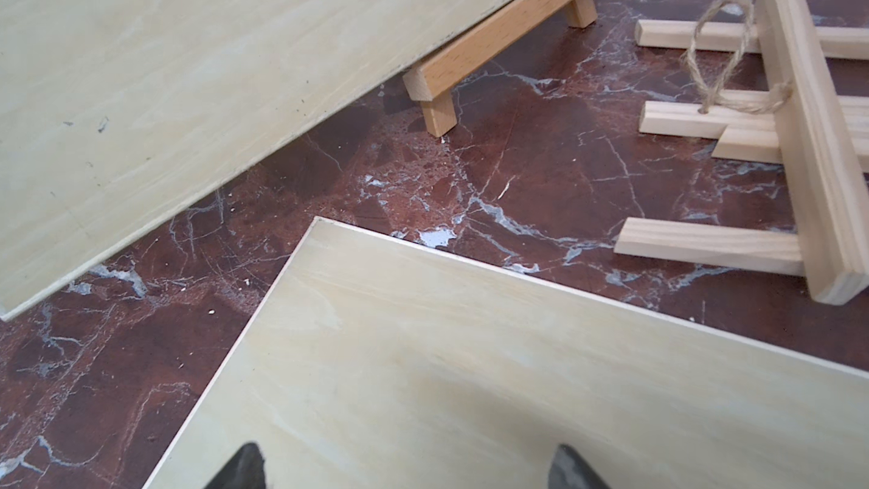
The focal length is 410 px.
Prompt: relative position of the small easel wrt fingertips in gripper coords
(Unit: inches) Answer in JSON. Positive means right and up and forward.
Response: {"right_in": 2.9, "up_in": 3.2, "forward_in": 9.1}

